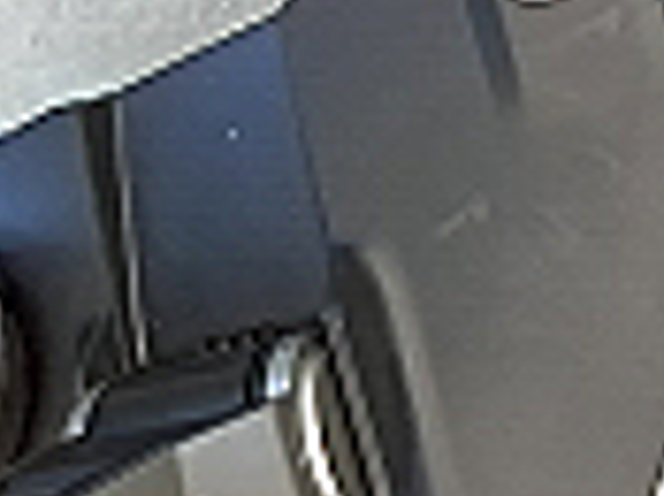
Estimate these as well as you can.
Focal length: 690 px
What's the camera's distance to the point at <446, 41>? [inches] 17.8
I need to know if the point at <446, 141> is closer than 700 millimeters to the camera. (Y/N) Y
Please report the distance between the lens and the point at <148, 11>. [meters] 0.818
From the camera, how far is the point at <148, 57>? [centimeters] 81.4
